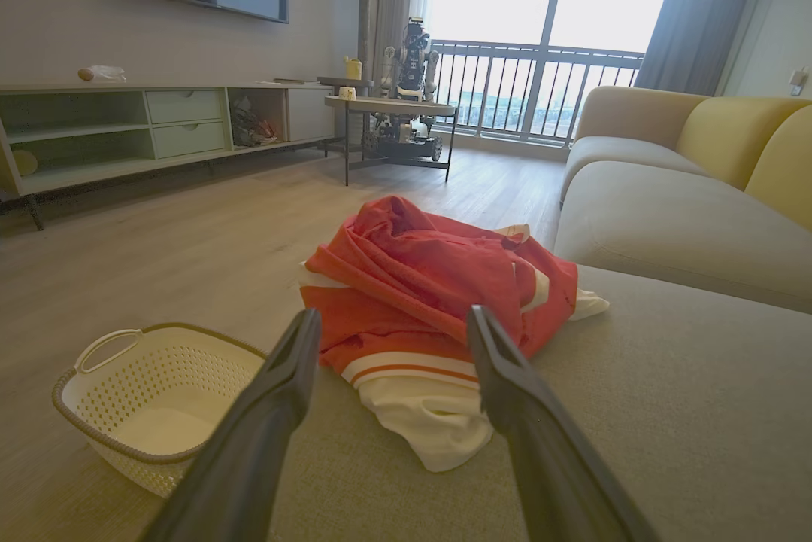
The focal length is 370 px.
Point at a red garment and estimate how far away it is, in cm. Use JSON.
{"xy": [409, 264], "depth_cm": 25.9}
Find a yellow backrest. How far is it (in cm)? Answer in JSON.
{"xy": [800, 190], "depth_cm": 101.2}
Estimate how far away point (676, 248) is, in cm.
65.4
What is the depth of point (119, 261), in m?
1.20
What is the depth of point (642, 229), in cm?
71.7
